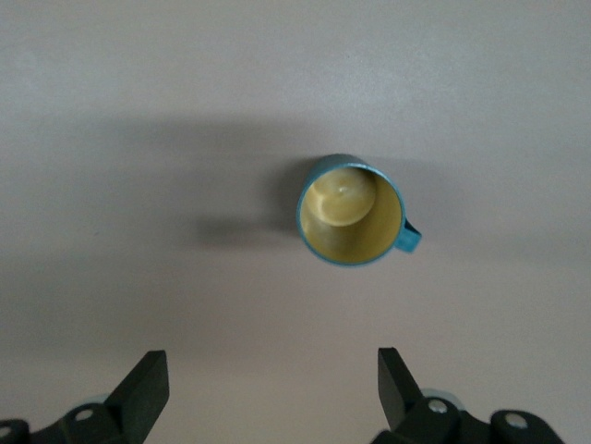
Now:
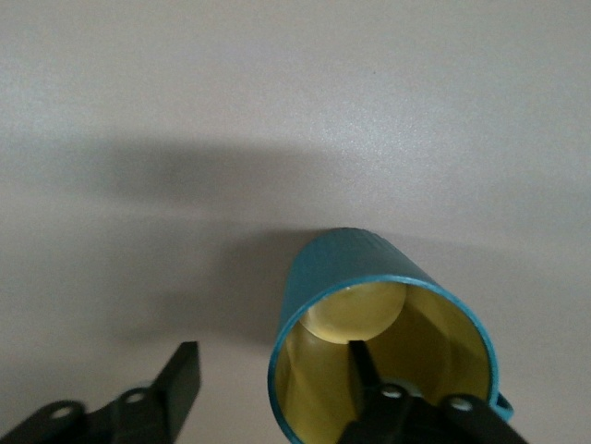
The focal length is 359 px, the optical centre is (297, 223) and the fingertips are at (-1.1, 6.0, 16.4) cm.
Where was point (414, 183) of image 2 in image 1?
[377, 123]
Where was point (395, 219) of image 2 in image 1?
[367, 146]
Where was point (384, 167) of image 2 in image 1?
[358, 115]
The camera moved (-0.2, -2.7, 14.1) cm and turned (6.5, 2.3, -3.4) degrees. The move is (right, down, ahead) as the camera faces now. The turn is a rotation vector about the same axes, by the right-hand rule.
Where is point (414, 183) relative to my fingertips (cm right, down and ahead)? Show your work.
Match in image 1: (377, 123)
Lens distortion: small
With the camera's turn undone = (377, 123) rotated by (-6.5, -2.3, 3.4) degrees = (365, 171)
Shift in x = 365 - 414 = -49 px
Pixels from centre = 365 - 297 = 68 px
Depth = (focal length * move right - pixels from centre * move ahead) / shift = (359 * (-0.2) - 68 * 14.1) / (-49) = (-71.8 - 958.8) / (-49) = -1030.6 / (-49) = 21.0 cm
Right of the camera = (x - centre x) * depth / focal length = (414 - 297) * 21.0 / 359 = 6.8 cm
Down from the camera = (y - centre y) * depth / focal length = (183 - 223) * 21.0 / 359 = -2.3 cm
Offset = (right, down, depth) - fingertips = (6.8, -2.3, 21.0) - (-1.1, 6.0, 16.4) = (7.9, -8.3, 4.6) cm
Between the fingers? no
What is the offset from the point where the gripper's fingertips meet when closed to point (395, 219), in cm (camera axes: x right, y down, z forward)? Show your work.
Match in image 1: (367, 146)
Lens distortion: small
With the camera's turn undone = (367, 146) rotated by (-6.5, -2.3, 3.4) degrees = (354, 192)
Shift in x = 354 - 395 = -41 px
Pixels from centre = 354 - 297 = 57 px
Depth = (focal length * move right - pixels from centre * move ahead) / shift = (359 * (-0.2) - 57 * 14.1) / (-41) = (-71.8 - 803.7) / (-41) = -875.5 / (-41) = 21.4 cm
Right of the camera = (x - centre x) * depth / focal length = (395 - 297) * 21.4 / 359 = 5.8 cm
Down from the camera = (y - centre y) * depth / focal length = (219 - 223) * 21.4 / 359 = -0.2 cm
Offset = (right, down, depth) - fingertips = (5.8, -0.2, 21.4) - (-1.1, 6.0, 16.4) = (6.9, -6.2, 5.0) cm
Between the fingers? no
